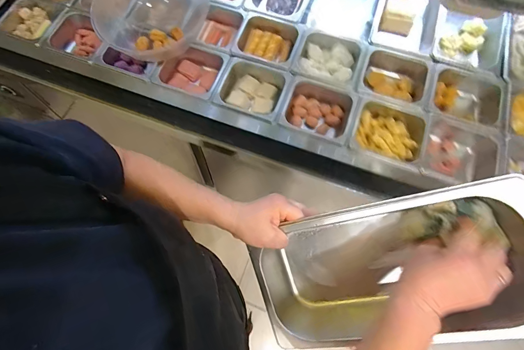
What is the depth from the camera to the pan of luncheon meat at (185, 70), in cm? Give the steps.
Opposite edges: (158, 65), (215, 83)
Real size across the view: about 17.0 cm
Size in the image = sqrt((215 - 158)^2 + (83 - 65)^2) = 60 px
Focal length: about 310 px
Distance = focal length * real size / size in the image = 310 * 17.0 / 60 = 87.8 cm
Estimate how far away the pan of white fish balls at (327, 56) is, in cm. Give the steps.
Opposite edges: (298, 49), (357, 67)
Real size across the view: about 16.9 cm
Size in the image = sqrt((357 - 298)^2 + (67 - 49)^2) = 62 px
Distance = focal length * real size / size in the image = 310 * 16.9 / 62 = 84.5 cm
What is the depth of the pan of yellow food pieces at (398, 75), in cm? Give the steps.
Opposite edges: (362, 68), (427, 83)
Real size across the view: about 17.9 cm
Size in the image = sqrt((427 - 362)^2 + (83 - 68)^2) = 67 px
Distance = focal length * real size / size in the image = 310 * 17.9 / 67 = 82.8 cm
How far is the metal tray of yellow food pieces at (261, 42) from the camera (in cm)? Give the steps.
Opposite edges: (240, 33), (294, 48)
Real size across the view: about 16.3 cm
Size in the image = sqrt((294 - 240)^2 + (48 - 33)^2) = 56 px
Distance = focal length * real size / size in the image = 310 * 16.3 / 56 = 90.2 cm
